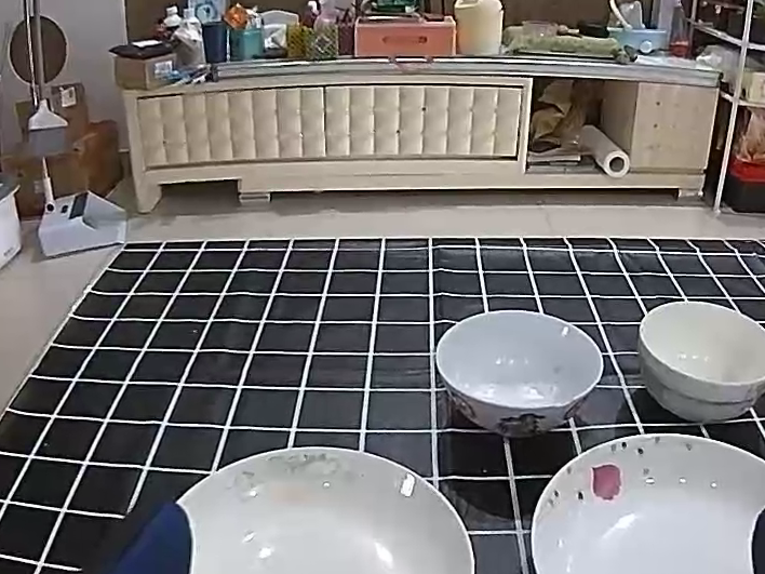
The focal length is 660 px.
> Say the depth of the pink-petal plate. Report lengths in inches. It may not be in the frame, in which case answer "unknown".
The depth is 14.0in.
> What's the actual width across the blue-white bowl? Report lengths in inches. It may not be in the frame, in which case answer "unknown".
Around 4.5in, I'd say.
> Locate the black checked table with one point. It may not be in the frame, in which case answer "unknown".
(285, 336)
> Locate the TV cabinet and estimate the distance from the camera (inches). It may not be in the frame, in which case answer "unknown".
(415, 120), 68.4in
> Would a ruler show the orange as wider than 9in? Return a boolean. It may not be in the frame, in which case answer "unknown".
unknown
